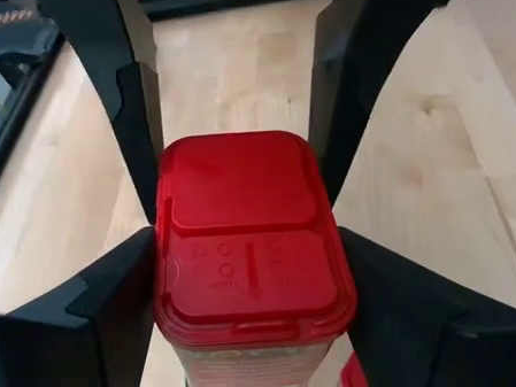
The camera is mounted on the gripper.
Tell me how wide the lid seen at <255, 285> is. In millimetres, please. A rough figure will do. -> 44 mm
